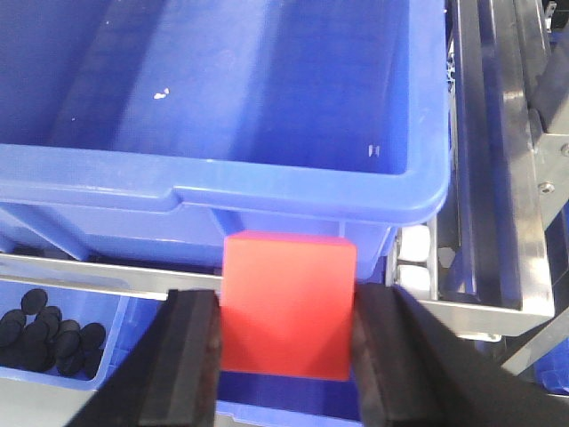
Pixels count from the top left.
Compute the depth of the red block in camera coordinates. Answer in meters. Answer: 0.108 metres
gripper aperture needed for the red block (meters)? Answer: 0.033 metres
